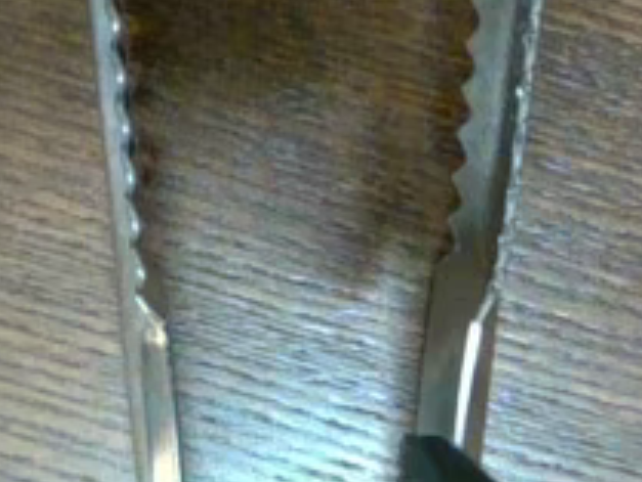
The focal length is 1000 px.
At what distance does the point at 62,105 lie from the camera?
109 millimetres

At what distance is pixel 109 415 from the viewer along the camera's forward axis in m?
0.123

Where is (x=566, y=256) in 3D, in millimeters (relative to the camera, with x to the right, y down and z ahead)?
(28, 1, 121)

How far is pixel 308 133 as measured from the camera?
113 mm

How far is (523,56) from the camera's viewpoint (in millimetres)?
112

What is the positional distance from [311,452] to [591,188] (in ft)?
0.150

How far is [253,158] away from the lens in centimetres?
11.3

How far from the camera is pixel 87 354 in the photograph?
0.120 m

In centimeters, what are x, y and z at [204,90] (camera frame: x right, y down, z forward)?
(-1.3, -1.7, 11.0)

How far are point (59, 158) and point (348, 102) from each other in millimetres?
33

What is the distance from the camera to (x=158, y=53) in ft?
0.355

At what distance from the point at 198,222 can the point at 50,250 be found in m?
0.018

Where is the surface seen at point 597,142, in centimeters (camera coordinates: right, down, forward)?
(3.0, -1.1, 11.7)

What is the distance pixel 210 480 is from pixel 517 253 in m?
0.047

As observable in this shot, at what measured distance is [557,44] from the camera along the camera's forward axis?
0.112m

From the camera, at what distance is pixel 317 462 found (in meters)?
0.128
